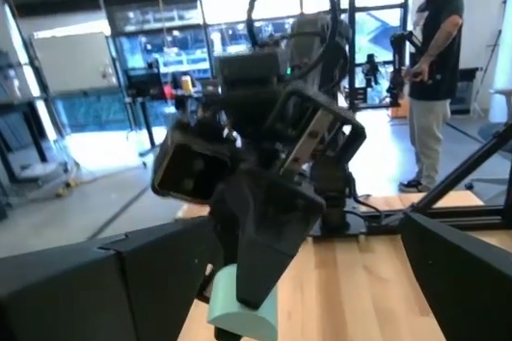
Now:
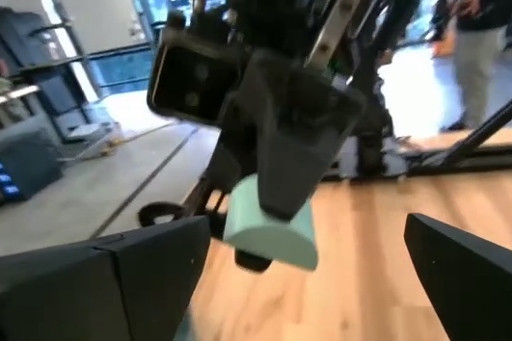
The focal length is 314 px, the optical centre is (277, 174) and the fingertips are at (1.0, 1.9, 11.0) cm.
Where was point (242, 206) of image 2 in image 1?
[223, 293]
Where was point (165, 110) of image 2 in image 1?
[164, 191]
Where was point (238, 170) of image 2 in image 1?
[221, 254]
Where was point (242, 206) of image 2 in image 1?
[223, 293]
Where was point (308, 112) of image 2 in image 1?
[280, 210]
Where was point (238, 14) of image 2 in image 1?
[232, 120]
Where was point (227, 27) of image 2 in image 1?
[221, 127]
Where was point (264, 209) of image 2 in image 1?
[239, 301]
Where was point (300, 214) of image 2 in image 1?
[266, 301]
